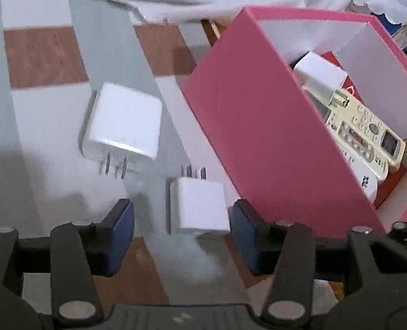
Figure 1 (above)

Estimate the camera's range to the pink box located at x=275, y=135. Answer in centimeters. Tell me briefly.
The depth is 26.0cm.

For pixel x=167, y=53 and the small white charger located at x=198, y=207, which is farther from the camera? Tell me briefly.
Probably pixel x=167, y=53.

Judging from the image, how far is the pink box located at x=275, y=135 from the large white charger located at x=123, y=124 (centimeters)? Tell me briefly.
Around 11.2cm, point to point.

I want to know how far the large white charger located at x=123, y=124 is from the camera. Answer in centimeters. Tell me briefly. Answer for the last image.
About 25.2cm.

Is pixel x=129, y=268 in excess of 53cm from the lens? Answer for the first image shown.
no

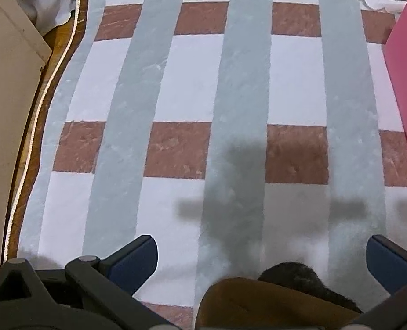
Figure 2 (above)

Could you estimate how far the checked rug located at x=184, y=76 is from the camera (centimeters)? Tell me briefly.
Depth: 40.8cm.

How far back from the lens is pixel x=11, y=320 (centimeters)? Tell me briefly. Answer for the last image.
I'd say 6.2cm.

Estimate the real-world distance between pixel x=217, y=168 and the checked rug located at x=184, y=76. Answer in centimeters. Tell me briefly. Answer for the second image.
Roughly 13.3cm.

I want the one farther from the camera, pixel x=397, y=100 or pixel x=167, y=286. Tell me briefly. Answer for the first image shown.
Pixel x=397, y=100, by depth.

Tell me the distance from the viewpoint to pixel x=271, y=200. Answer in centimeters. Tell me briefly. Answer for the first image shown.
Maybe 28.2cm.

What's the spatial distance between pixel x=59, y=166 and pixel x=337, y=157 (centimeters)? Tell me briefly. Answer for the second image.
Around 33.6cm, point to point.

